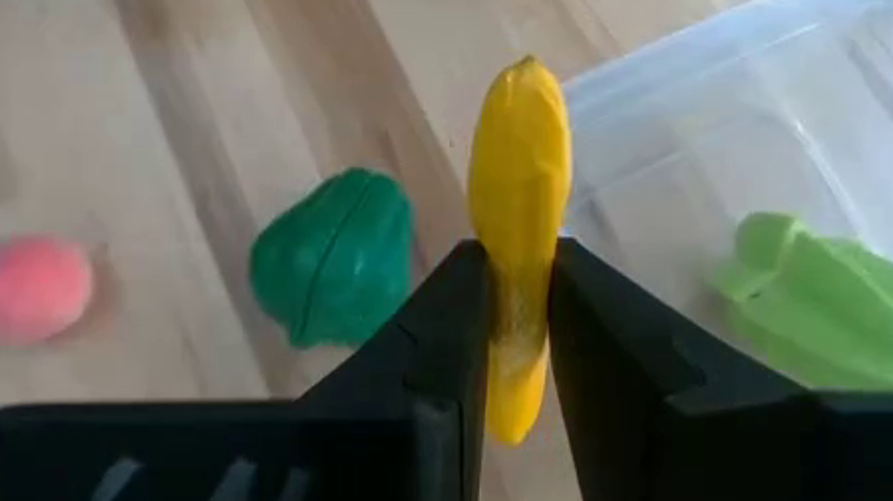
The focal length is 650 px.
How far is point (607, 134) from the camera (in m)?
0.249
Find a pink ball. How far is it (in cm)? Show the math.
Position in the image: (32, 273)
Edge pixels: (14, 238), (47, 337)
Size in the image = sqrt((47 - 14)^2 + (337 - 238)^2) = 104 px
True size: about 3.1 cm
Distance = focal length * true size / size in the image = 650 * 3.1 / 104 = 19.4 cm
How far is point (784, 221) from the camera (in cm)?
20.1
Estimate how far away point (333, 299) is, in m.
0.178
